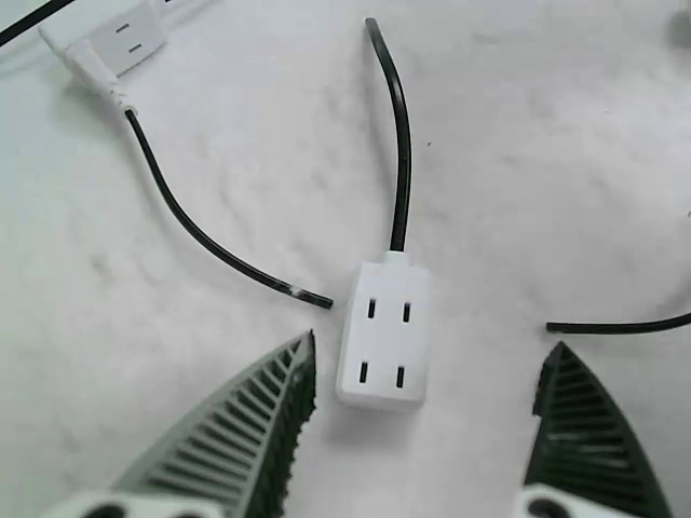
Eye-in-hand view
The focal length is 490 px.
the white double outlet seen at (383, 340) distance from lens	16.3 centimeters
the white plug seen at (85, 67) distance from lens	21.6 centimeters
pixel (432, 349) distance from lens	17.9 centimeters
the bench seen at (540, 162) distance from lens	20.0 centimeters
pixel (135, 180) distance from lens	22.1 centimeters
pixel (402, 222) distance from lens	18.9 centimeters
